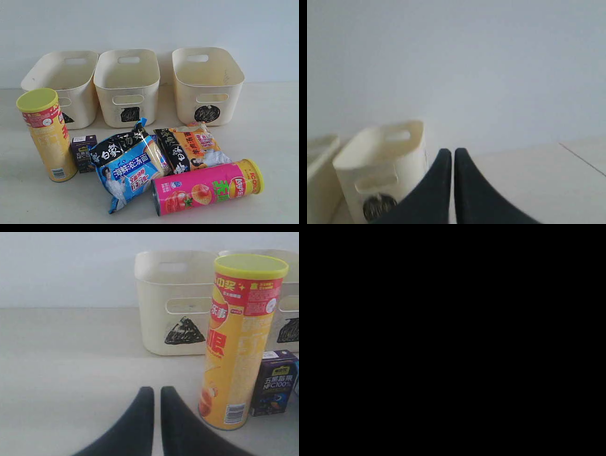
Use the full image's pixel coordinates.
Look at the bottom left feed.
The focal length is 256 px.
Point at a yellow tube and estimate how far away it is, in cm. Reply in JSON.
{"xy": [240, 341], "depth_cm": 26.1}
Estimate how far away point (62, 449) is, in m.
0.312
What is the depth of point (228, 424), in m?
0.330
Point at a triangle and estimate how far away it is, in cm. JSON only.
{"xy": [185, 332], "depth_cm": 45.1}
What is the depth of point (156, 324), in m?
0.443
